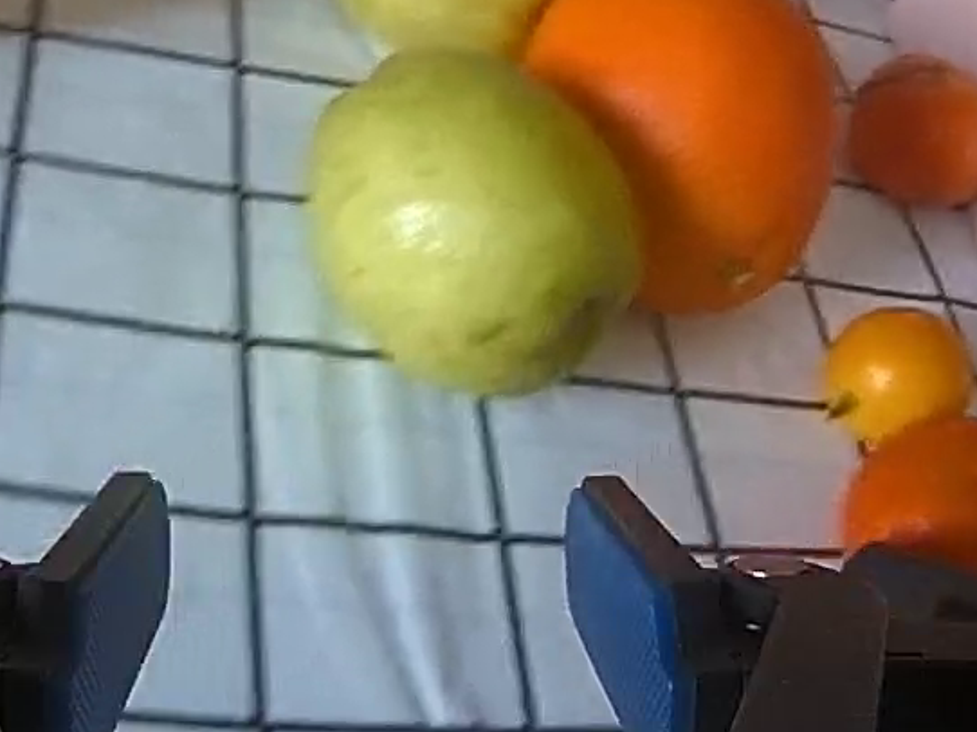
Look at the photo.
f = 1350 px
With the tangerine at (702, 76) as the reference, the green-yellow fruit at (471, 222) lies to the left in the picture.
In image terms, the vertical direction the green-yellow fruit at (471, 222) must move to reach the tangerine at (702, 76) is up.
